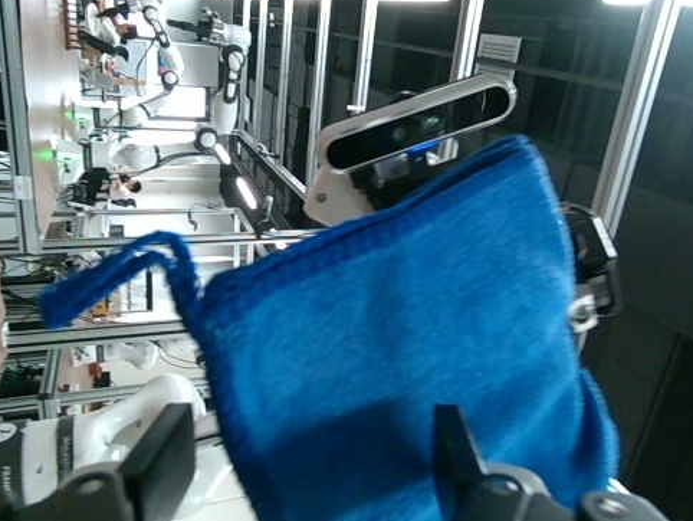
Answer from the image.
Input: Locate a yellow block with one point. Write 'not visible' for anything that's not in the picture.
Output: not visible
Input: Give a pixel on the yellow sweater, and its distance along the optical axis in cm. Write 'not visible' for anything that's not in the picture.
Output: not visible
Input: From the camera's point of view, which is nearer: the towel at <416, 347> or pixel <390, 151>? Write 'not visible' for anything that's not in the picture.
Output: The towel at <416, 347>
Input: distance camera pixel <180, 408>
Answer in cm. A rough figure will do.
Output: Roughly 15 cm
